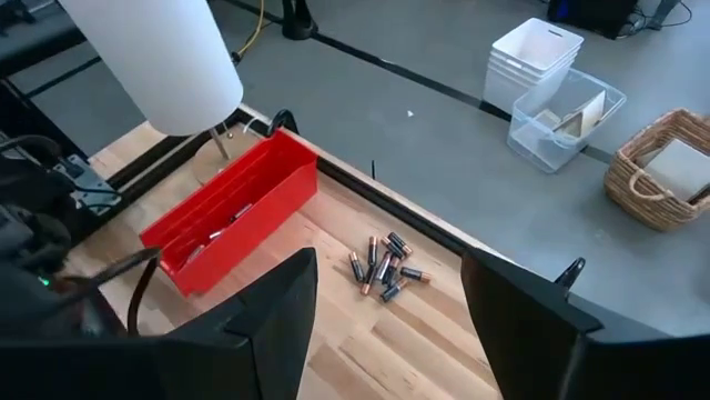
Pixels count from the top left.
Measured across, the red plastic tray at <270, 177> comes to 13 cm.
